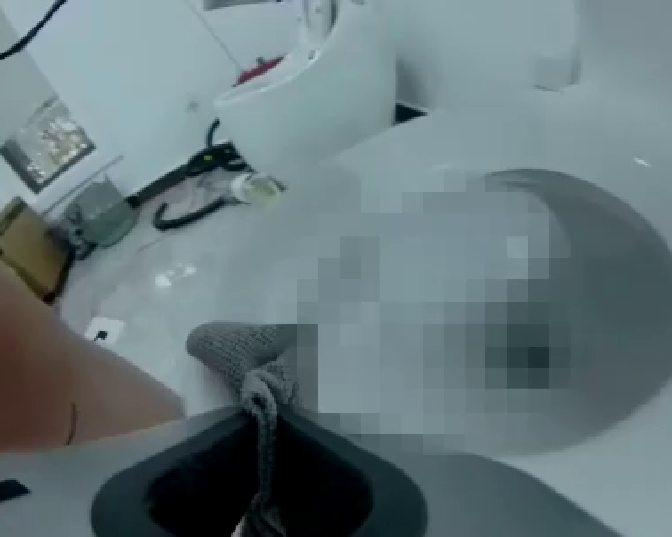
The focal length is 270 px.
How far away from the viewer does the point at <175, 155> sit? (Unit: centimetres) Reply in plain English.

In camera coordinates, the point at <175, 155> has a depth of 138.8 centimetres.

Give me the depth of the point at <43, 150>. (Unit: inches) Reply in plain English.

The distance from the camera to the point at <43, 150> is 41.7 inches.

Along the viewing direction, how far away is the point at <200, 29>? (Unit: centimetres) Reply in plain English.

The camera sees the point at <200, 29> at a depth of 103.0 centimetres.

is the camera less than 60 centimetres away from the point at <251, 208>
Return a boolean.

false

